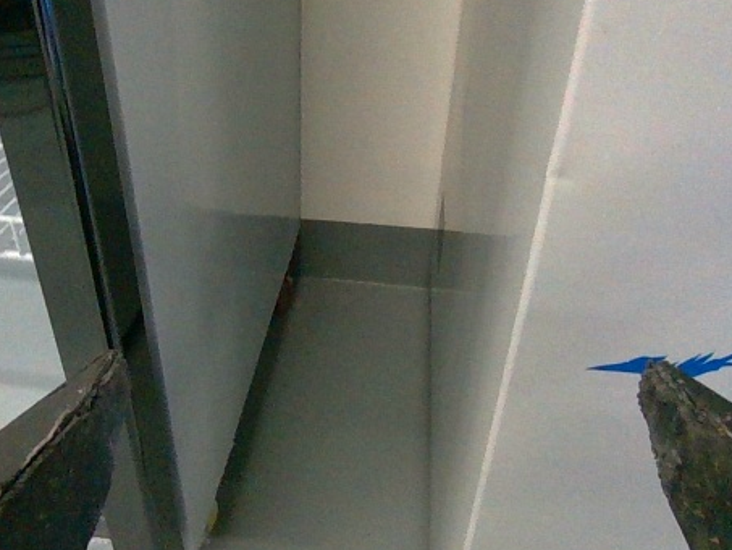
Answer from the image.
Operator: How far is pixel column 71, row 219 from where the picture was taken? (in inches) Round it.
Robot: About 12 inches
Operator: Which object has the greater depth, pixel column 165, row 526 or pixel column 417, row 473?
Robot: Pixel column 417, row 473
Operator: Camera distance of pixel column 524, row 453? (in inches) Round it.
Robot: About 13 inches
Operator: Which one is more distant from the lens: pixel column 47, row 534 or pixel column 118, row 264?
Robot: Pixel column 118, row 264
